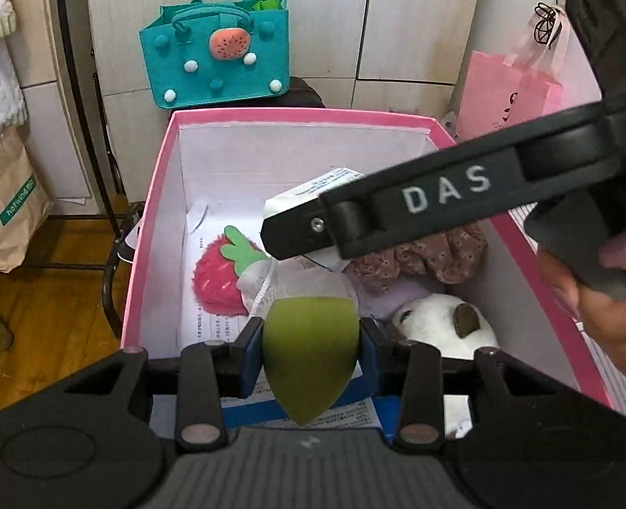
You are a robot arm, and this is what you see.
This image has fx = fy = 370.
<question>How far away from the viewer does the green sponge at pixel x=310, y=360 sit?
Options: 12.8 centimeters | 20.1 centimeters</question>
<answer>12.8 centimeters</answer>
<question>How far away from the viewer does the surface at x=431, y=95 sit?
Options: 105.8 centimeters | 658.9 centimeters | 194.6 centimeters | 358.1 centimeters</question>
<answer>105.8 centimeters</answer>
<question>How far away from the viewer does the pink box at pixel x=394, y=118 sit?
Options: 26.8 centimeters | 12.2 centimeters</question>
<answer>26.8 centimeters</answer>
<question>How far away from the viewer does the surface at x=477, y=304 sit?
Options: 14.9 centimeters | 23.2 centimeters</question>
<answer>23.2 centimeters</answer>
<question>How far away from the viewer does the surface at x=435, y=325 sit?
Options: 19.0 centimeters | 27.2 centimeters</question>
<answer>19.0 centimeters</answer>
